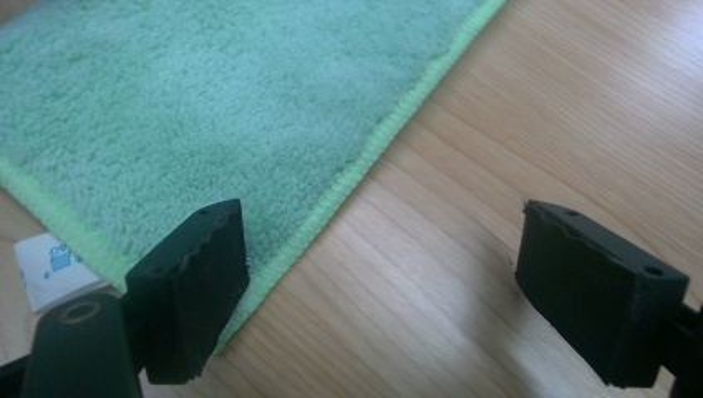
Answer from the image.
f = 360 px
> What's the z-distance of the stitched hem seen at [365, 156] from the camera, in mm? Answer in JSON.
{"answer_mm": 105}
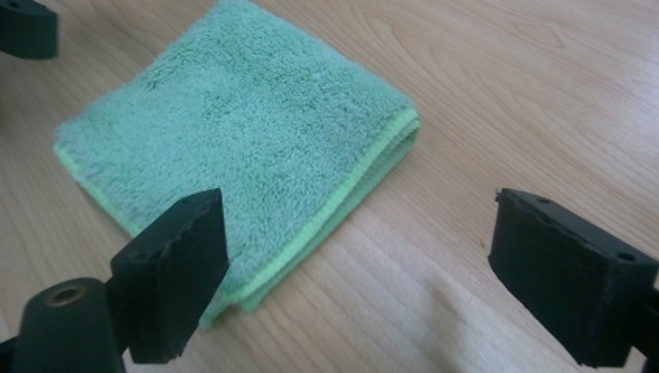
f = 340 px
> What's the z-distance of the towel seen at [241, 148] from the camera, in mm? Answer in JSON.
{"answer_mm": 151}
